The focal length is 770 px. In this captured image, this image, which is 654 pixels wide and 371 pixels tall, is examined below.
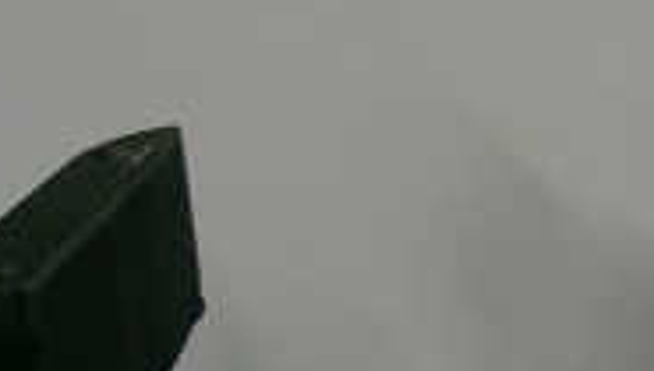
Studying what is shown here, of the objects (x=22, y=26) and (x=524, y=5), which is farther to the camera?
(x=22, y=26)

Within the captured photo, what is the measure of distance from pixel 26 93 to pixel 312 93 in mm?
91

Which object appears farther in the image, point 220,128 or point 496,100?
point 220,128

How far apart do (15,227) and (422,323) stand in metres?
0.085

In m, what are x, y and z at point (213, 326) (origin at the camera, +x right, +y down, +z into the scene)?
(-0.023, 0.029, 0.165)

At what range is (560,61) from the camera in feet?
0.527

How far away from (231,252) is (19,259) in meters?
0.100

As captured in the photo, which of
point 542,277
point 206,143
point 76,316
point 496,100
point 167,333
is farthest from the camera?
point 206,143

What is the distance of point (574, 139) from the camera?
0.151 meters

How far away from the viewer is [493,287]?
0.470ft

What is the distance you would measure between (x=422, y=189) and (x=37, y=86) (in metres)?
0.124

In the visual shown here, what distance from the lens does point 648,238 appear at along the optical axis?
13.5cm

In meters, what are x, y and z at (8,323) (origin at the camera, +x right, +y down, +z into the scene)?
(-0.026, 0.012, 0.069)

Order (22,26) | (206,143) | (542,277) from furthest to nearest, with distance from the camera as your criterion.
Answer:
1. (22,26)
2. (206,143)
3. (542,277)

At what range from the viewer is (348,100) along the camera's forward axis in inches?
7.08

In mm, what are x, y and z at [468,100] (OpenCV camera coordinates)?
(31, -19, 166)

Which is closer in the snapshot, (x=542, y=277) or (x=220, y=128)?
(x=542, y=277)

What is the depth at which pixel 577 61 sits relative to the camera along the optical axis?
15.9 cm

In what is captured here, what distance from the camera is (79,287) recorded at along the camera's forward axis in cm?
7.6

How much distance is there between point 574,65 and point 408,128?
3.9cm

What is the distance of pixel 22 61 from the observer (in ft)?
0.775

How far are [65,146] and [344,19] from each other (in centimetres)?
8.0

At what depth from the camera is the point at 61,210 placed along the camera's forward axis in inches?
3.24
